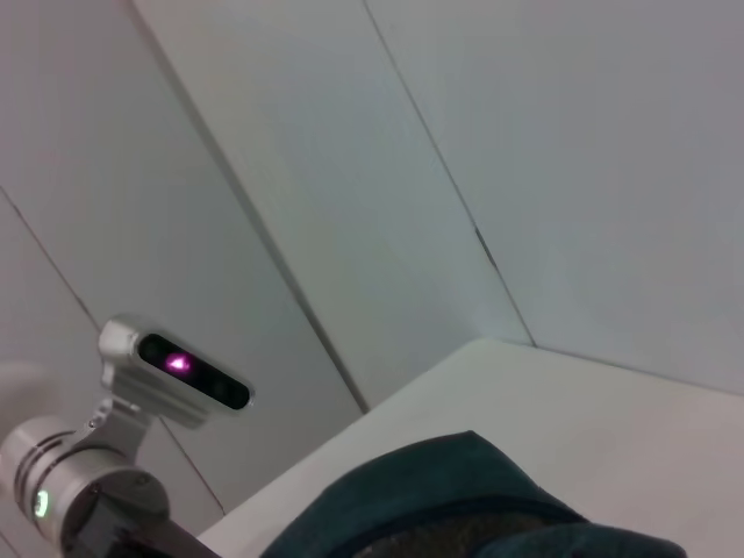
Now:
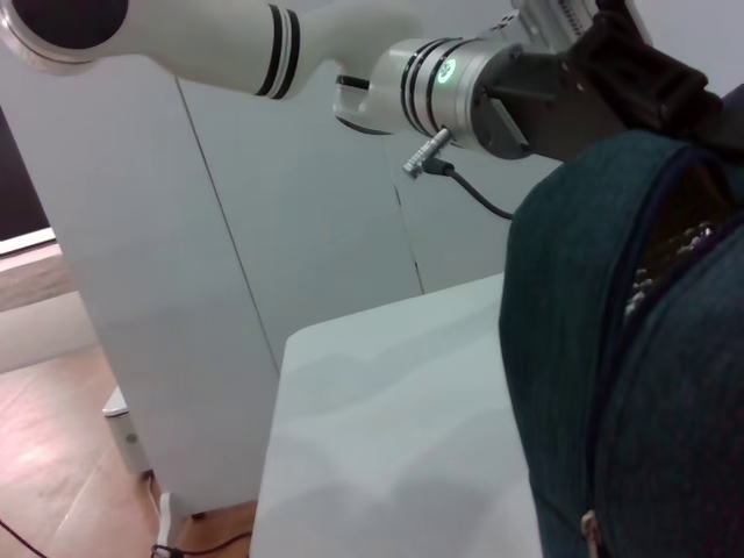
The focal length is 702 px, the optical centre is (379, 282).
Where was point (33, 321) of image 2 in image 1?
out of view
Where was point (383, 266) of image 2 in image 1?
[151, 468]
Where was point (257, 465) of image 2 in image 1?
out of view
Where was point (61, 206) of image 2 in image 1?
out of view
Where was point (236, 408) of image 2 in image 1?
out of view
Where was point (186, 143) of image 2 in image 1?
out of view
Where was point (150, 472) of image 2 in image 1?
out of view
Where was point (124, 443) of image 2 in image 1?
out of view
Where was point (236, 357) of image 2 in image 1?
out of view
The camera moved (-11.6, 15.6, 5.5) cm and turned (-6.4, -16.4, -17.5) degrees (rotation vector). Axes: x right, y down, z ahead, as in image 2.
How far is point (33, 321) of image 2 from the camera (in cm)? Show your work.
In image 1: out of view, so can't triangulate
Depth ≈ 377.3 cm
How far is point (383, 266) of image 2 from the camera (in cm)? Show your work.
In image 1: (151, 468)
Lens distortion: small
Corrected for the turn = (151, 468) rotated by (6.4, 16.4, 17.5) degrees = (329, 337)
Disparity in y = 337 − 266 = 71 px
Pixels from centre = 337 − 282 = 55 px
Depth = (focal length × move down − pixels from centre × move ahead) / disparity = (702 × 15.6 − 55 × 5.5) / 71 = (10951.2 − 302.5) / 71 = 10648.7 / 71 = 150.0 cm
